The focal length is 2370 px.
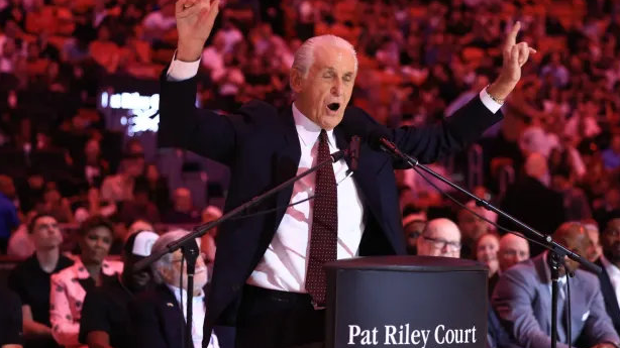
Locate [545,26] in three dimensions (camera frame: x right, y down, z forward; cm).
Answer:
(350, -219, 3512)

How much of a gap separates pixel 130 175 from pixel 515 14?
14.4 meters

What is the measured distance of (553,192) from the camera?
58.9 feet

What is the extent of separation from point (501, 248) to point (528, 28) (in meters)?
20.7

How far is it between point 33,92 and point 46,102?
17 cm

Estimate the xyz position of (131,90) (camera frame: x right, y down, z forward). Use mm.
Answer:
(-1816, -854, 24117)

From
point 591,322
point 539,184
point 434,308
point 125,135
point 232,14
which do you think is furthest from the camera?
point 232,14

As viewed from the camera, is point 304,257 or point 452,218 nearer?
point 304,257

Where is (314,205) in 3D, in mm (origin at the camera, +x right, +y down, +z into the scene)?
(13, 90, 6824)

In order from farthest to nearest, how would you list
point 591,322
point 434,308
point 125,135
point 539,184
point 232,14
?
point 232,14 → point 125,135 → point 539,184 → point 591,322 → point 434,308

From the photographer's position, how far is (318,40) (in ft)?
23.3

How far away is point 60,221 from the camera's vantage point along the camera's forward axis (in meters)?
20.3

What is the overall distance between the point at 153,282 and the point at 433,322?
7.34 metres

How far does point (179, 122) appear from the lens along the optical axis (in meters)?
6.54

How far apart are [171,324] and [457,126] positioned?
340 cm

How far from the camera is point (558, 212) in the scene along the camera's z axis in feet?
58.9

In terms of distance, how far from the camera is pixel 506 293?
11.6m

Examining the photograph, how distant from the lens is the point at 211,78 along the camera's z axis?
26.8 m

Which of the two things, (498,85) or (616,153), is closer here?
(498,85)

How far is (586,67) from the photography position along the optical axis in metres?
32.8

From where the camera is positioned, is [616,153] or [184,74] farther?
[616,153]

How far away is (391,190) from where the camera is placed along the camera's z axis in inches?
277

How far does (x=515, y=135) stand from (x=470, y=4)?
31.3 feet
